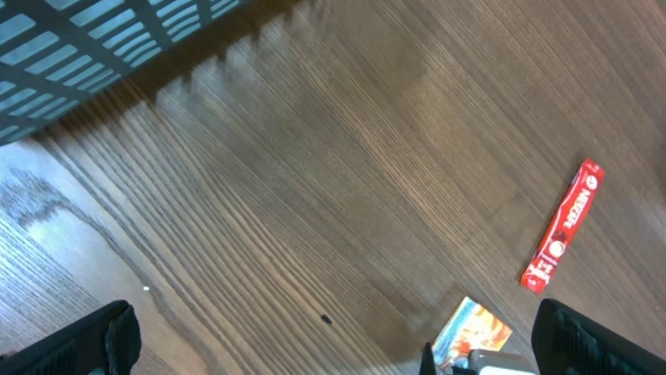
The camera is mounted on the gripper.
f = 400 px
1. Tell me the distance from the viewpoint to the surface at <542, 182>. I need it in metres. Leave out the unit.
0.430
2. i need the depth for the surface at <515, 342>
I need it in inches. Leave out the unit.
16.9
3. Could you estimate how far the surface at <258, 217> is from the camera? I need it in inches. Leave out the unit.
14.6
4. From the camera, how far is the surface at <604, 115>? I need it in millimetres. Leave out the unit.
443
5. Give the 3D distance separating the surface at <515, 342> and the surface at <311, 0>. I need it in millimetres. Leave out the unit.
416
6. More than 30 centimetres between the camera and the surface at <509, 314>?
yep
